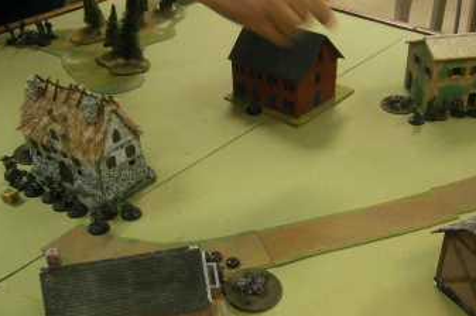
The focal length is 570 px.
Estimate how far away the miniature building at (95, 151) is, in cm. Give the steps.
Endpoints: (18, 130), (142, 131)
Physical span ≈ 15.5 cm
Span in pixels = √((142 - 18)² + (131 - 130)²) = 124 px
Depth = focal length × physical span / span in pixels = 570 × 15.5 / 124 = 71.2 cm
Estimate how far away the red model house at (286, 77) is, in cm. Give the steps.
Endpoints: (228, 57), (343, 57)
Physical span ≈ 18.1 cm
Span in pixels = 343 - 228 = 115 px
Depth = focal length × physical span / span in pixels = 570 × 18.1 / 115 = 89.7 cm
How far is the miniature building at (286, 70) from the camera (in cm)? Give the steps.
Endpoints: (228, 57), (343, 57)
Physical span ≈ 18.1 cm
Span in pixels = 343 - 228 = 115 px
Depth = focal length × physical span / span in pixels = 570 × 18.1 / 115 = 89.7 cm
